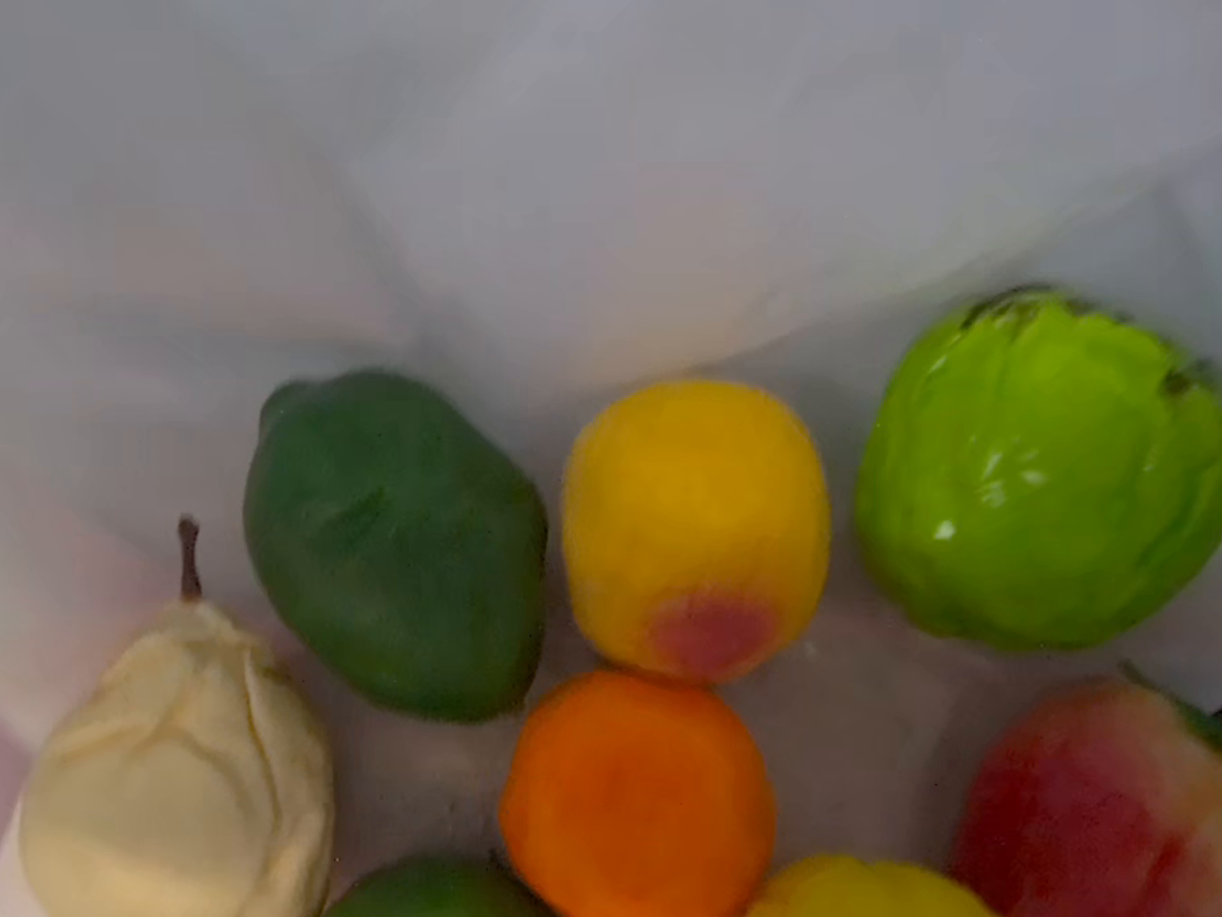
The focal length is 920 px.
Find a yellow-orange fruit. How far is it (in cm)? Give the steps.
Pixel: (697, 525)
Edges: (561, 532), (831, 532)
Span in the image = 831 - 561 = 270 px
Physical span ≈ 5.9 cm
Depth = focal length * physical span / span in the image = 920 * 5.9 / 270 = 20.1 cm
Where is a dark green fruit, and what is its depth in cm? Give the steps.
Pixel: (391, 545)
Edges: (247, 545), (547, 545)
Span in the image = 547 - 247 = 300 px
Physical span ≈ 7.0 cm
Depth = focal length * physical span / span in the image = 920 * 7.0 / 300 = 21.5 cm
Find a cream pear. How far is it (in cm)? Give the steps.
Pixel: (174, 803)
Edges: (78, 706), (330, 861)
Span in the image = sqrt((330 - 78)^2 + (861 - 706)^2) = 296 px
Physical span ≈ 6.6 cm
Depth = focal length * physical span / span in the image = 920 * 6.6 / 296 = 20.5 cm
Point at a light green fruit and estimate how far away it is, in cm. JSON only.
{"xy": [1050, 470], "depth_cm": 18.6}
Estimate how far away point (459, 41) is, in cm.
28.2
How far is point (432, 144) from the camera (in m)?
0.278
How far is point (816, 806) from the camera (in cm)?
23.4
